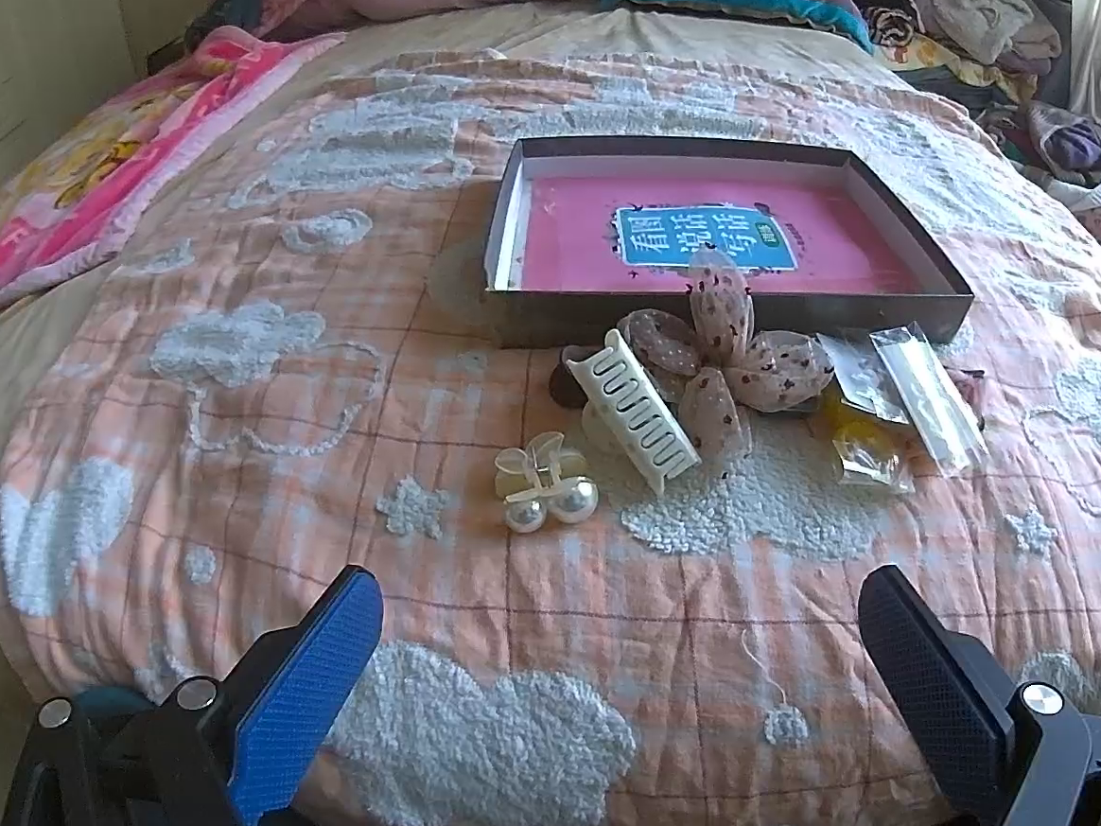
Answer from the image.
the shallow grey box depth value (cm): 31
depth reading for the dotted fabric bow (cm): 28
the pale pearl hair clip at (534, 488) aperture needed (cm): 4
